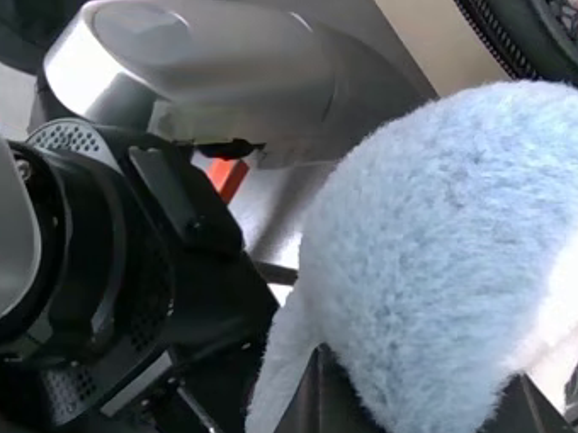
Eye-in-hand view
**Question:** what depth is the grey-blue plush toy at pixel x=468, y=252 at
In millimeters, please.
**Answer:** The camera is 70 millimeters from the grey-blue plush toy at pixel x=468, y=252.

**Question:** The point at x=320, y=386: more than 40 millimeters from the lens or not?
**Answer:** Yes.

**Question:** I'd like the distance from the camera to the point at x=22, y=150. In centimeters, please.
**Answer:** 24.6 centimeters.

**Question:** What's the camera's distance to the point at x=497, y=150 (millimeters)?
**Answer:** 74 millimeters from the camera.

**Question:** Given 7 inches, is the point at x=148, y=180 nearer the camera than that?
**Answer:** No.

